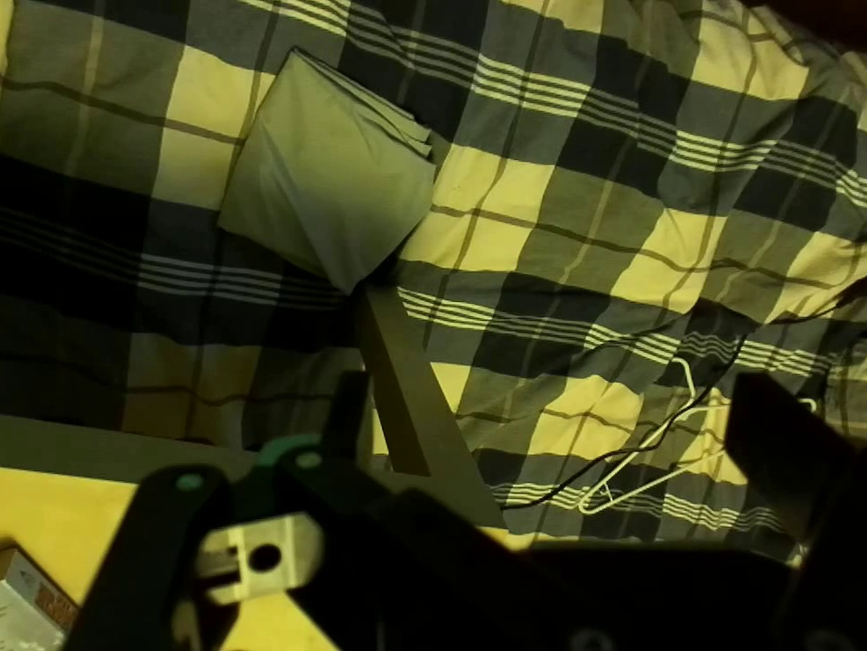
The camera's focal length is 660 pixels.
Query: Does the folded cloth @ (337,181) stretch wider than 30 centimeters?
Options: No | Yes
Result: No
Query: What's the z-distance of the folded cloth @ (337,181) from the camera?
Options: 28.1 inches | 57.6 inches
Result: 28.1 inches
